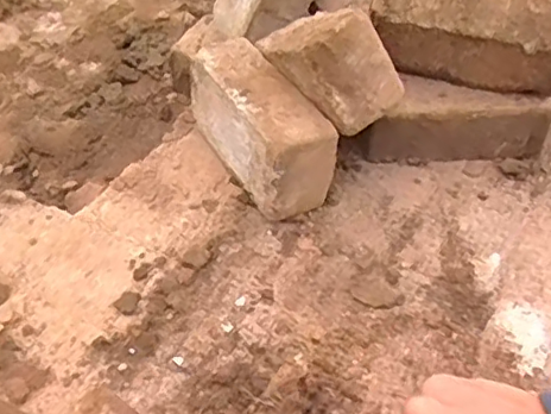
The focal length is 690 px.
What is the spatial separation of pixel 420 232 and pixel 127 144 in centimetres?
43.7

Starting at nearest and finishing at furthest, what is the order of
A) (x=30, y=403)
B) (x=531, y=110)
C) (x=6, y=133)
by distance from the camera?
1. (x=30, y=403)
2. (x=531, y=110)
3. (x=6, y=133)

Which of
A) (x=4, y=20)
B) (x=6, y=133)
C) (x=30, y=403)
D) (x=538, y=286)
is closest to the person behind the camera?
(x=30, y=403)

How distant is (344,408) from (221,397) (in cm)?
11.0

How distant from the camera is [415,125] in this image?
0.792 metres

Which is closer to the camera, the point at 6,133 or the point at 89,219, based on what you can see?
the point at 89,219

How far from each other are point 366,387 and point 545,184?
1.157 feet

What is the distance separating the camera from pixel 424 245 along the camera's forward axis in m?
0.753

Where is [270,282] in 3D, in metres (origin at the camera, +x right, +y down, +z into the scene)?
(-0.006, 0.078, 0.716)

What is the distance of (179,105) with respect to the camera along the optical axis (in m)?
1.022

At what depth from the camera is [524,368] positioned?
651 millimetres

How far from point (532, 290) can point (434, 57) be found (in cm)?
27.6

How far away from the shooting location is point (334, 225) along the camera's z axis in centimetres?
77.0

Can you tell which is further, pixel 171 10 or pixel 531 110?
pixel 171 10

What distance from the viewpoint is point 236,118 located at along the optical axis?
74.4cm

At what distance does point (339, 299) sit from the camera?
0.698 meters

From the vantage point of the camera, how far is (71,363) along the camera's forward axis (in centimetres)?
64.4

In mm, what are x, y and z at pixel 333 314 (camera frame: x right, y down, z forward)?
(57, 106, 686)

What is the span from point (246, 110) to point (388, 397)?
32.0 centimetres

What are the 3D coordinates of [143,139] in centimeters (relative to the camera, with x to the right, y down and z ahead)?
(-18.8, -9.5, 98.1)

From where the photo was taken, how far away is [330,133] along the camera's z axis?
718mm

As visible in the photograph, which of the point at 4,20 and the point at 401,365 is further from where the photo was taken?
the point at 4,20

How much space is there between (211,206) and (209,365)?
0.206m
